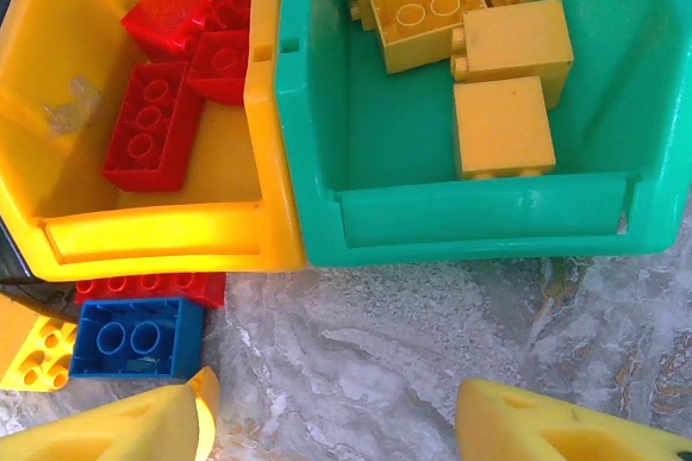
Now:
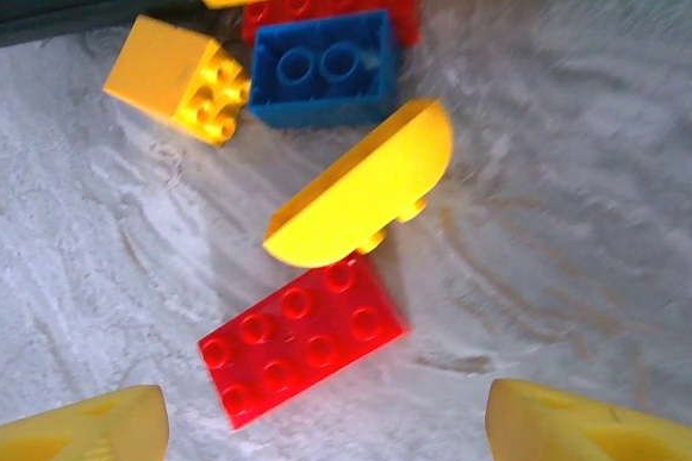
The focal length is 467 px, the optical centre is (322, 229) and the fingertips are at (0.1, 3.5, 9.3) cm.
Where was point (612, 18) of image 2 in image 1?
[360, 298]
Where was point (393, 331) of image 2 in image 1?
out of view
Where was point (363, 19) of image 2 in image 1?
[166, 302]
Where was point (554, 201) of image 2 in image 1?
[316, 457]
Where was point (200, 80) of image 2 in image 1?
[30, 347]
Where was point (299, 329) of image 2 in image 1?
out of view
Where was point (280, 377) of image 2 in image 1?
out of view
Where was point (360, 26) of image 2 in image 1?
[164, 307]
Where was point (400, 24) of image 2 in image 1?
[197, 301]
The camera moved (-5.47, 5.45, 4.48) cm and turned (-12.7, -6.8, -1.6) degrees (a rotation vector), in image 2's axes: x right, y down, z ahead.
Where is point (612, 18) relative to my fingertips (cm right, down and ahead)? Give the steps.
Same point in image 1: (360, 298)
Lens distortion: small
Without the rotation = (360, 298) rotated by (12.7, 6.8, 1.6) degrees = (416, 196)
Disparity in x = 416 - 612 = -196 px
Pixels from centre = 416 - 322 = 94 px
Depth = (focal length · move right - pixels from centre · move ahead) / disparity = (467 · (-5.47) - 94 · 4.48) / (-196) = (-2554.49 - 421.12) / (-196) = -2975.61 / (-196) = 15.2 cm
Right of the camera ≈ 9.6 cm
Down from the camera ≈ -7.0 cm
Offset = (right, down, depth) - fingertips = (9.6, -7.0, 15.2) - (0.1, 3.5, 9.3) = (9.5, -10.5, 5.9) cm
Would closing now pinch that exact spot? no
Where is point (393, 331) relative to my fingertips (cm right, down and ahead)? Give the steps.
Same point in image 1: out of view, so can't triangulate
Depth ≈ 13.5 cm
Right of the camera = (x - centre x) · depth / focal length = (393 - 322) · 13.5 / 467 = 2.1 cm
Down from the camera = (y - centre y) · depth / focal length = (331 - 229) · 13.5 / 467 = 2.9 cm
Offset = (right, down, depth) - fingertips = (2.1, 2.9, 13.5) - (0.1, 3.5, 9.3) = (2.0, -0.6, 4.2) cm
Would closing now pinch that exact spot? no
